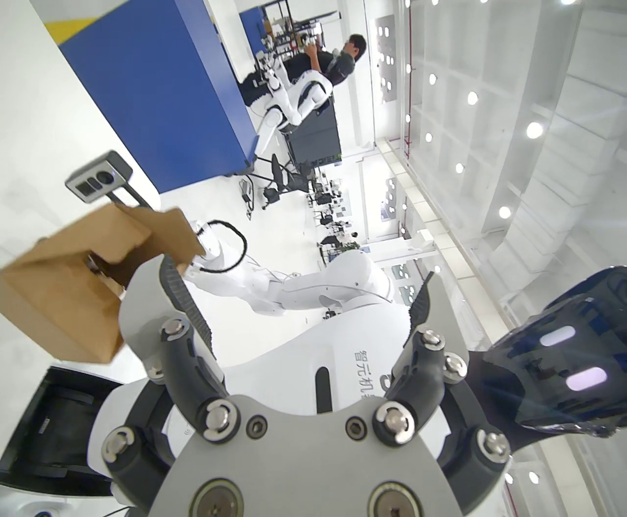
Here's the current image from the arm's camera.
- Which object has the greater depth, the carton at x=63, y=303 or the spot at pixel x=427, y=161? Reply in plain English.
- The spot at pixel x=427, y=161 is the farther one.
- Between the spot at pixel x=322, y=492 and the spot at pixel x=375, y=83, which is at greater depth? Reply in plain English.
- The spot at pixel x=375, y=83 is further.
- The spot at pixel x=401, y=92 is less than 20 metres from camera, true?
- Yes.
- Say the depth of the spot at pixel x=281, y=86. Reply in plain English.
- The depth is 1.86 metres.
